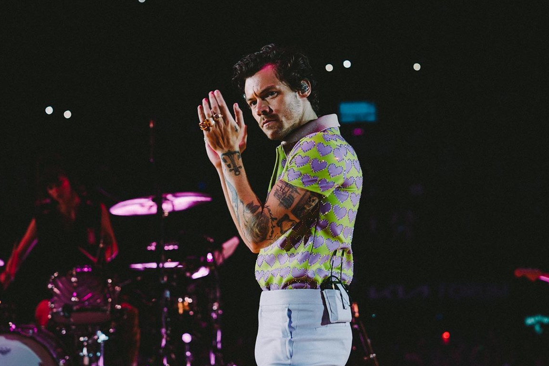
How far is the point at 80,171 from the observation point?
6938mm

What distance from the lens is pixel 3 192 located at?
23.1ft

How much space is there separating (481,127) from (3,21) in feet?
18.2

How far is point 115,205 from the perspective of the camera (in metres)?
5.60

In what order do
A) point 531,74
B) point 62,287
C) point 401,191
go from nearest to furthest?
point 62,287
point 531,74
point 401,191

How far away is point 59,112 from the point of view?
6.77 metres

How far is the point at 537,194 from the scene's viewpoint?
8.09 meters

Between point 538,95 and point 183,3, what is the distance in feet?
13.4

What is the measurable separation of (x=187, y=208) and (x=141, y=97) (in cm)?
137

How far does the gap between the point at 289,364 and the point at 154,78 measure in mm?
4802

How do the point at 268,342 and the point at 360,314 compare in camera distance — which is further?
the point at 360,314

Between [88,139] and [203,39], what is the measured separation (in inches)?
81.0

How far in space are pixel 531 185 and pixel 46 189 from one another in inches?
234

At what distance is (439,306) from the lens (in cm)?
825

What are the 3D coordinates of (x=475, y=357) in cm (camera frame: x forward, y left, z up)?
(760, -248, -214)

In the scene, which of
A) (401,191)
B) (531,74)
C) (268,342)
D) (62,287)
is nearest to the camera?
(268,342)

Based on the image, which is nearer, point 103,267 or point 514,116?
point 103,267

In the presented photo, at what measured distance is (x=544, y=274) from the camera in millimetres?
7948

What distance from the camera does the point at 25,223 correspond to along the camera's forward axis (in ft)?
22.5

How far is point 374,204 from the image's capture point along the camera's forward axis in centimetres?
823

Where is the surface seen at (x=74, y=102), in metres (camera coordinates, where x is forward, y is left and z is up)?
(6.59, 2.14, 0.86)

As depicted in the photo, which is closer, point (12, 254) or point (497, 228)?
point (12, 254)

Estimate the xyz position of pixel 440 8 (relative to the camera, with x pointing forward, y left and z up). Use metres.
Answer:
(5.54, -1.49, 1.57)
